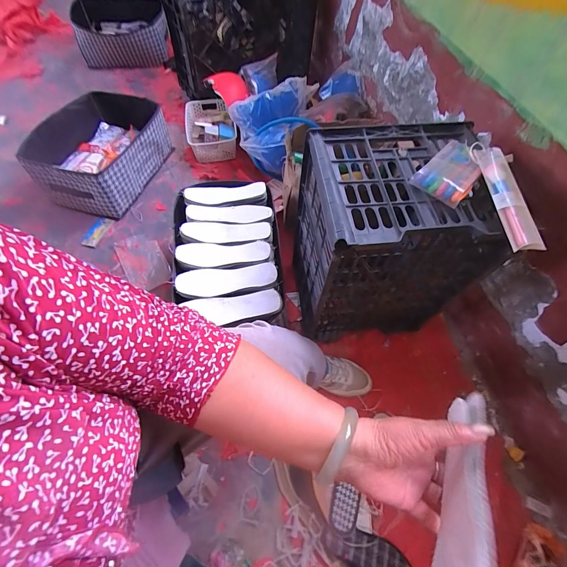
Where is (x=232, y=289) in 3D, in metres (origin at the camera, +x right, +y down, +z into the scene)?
(-0.123, 0.014, 0.699)

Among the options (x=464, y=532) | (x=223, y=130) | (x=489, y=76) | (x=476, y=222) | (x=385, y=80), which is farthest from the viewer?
(x=223, y=130)

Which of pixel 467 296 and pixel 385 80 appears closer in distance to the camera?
pixel 467 296

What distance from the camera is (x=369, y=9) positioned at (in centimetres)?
95.4

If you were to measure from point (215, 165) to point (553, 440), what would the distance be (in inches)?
53.25

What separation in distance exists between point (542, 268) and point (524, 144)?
0.248 meters

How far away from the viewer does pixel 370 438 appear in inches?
10.90

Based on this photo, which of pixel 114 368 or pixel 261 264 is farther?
pixel 261 264

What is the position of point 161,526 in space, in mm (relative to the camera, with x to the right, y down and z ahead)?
(-175, 350, 422)

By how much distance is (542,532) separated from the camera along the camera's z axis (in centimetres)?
64.3

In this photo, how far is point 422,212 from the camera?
0.479 meters

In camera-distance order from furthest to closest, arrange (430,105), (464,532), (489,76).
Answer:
1. (430,105)
2. (489,76)
3. (464,532)

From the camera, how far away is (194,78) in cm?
144.4

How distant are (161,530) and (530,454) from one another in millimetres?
832

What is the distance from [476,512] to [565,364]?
0.538 metres

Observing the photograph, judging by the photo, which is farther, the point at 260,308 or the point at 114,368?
the point at 260,308

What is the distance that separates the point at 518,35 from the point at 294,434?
30.20 inches

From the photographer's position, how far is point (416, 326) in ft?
2.731

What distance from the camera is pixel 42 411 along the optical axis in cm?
18.4

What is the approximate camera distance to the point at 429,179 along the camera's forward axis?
1.605 feet

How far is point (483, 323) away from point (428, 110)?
0.605 meters

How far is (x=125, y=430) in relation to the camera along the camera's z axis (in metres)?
0.259

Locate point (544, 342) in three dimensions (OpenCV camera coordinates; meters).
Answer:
(0.554, 0.126, 0.622)
